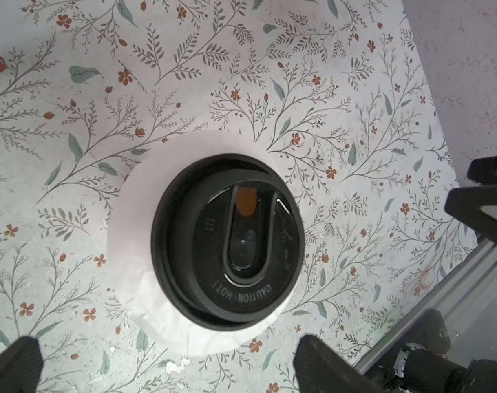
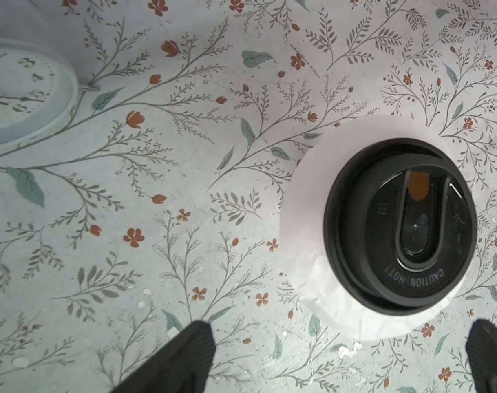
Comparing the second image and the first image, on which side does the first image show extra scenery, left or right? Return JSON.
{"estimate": "right"}

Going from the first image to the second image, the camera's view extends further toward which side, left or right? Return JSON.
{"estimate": "left"}

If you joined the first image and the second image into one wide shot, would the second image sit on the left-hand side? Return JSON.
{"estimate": "yes"}

